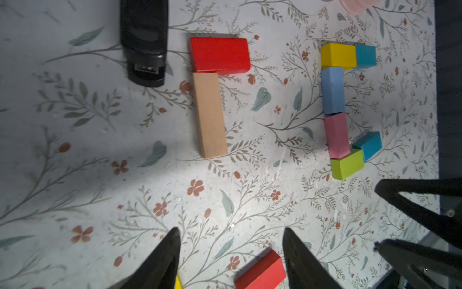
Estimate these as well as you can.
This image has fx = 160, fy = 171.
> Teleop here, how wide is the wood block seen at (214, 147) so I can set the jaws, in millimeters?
24
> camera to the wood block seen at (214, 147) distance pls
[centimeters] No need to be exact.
16
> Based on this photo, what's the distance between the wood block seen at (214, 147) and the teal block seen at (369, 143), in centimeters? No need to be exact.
27
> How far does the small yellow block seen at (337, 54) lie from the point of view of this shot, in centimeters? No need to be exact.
23
